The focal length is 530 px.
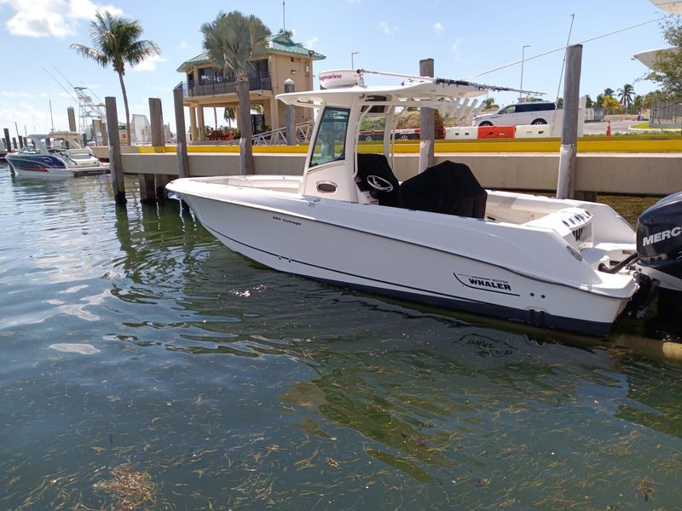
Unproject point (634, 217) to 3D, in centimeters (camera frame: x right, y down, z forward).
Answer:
(498, -64, 902)

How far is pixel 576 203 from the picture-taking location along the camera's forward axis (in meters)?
5.86

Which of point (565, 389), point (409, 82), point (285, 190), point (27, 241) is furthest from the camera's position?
point (27, 241)

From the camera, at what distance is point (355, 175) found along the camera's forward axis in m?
5.90

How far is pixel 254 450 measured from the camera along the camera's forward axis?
3.18 metres

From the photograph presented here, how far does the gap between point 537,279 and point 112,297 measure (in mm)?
4640

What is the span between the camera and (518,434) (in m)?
3.29

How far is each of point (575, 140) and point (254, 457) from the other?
6241 millimetres

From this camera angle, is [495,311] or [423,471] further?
[495,311]

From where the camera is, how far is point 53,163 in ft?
81.9

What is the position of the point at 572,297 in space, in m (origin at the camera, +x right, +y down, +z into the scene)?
(1.93, 0.35, 4.45)

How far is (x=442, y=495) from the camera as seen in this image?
9.12ft

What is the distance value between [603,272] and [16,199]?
58.9 ft

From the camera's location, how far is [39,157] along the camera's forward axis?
25.1m

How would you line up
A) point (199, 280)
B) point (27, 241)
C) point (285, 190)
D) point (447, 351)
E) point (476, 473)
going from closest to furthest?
1. point (476, 473)
2. point (447, 351)
3. point (199, 280)
4. point (285, 190)
5. point (27, 241)

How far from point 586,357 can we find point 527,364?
1.67ft

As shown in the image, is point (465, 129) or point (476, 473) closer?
point (476, 473)

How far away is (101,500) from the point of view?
2.82 m

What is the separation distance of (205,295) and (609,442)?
4.41 meters

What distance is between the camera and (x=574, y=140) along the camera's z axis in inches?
288

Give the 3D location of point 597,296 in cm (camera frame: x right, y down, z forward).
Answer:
(208, 34, 432)

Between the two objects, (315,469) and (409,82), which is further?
(409,82)

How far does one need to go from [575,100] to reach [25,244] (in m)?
9.25
